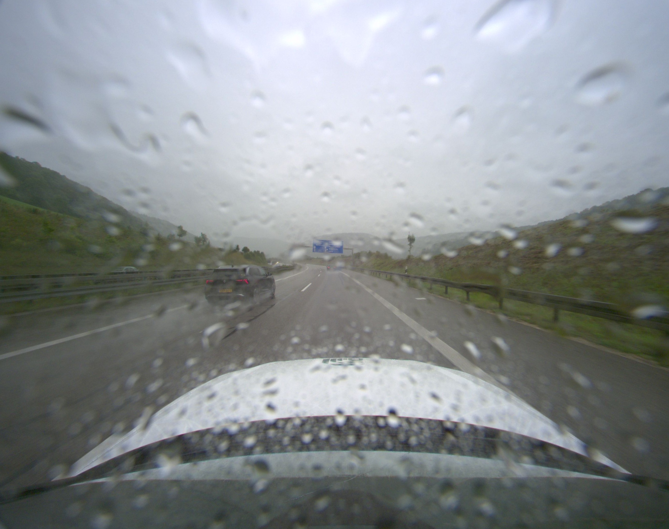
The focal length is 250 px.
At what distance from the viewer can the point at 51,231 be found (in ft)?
114

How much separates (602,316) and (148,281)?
18.7 meters

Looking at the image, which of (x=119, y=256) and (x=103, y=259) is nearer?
(x=103, y=259)

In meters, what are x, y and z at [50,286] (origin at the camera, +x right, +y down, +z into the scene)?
(-12.22, 0.97, 10.58)

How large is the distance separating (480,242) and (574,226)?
348 inches

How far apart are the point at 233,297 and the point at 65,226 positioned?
183 ft

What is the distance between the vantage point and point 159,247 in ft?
172

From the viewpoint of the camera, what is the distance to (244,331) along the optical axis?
5.74 m

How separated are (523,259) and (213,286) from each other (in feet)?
51.4

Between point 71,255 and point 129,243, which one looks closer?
point 71,255

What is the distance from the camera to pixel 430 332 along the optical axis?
214 inches

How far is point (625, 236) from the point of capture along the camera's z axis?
10.4m

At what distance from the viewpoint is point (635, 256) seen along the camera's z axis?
29.1 feet

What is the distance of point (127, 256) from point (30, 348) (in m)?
48.5

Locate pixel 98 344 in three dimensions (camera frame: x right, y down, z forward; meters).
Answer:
(-4.49, 1.50, 4.66)

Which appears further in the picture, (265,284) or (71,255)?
(71,255)

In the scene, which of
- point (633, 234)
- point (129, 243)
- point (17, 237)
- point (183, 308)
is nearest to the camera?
point (183, 308)

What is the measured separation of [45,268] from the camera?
28907 mm

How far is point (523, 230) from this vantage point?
1954cm

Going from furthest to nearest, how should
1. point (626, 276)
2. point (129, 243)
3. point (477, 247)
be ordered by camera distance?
point (129, 243) → point (477, 247) → point (626, 276)

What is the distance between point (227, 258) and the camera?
802cm

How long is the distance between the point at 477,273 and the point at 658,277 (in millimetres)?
8879

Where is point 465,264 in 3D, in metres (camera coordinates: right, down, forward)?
(9.75, 0.15, 19.28)
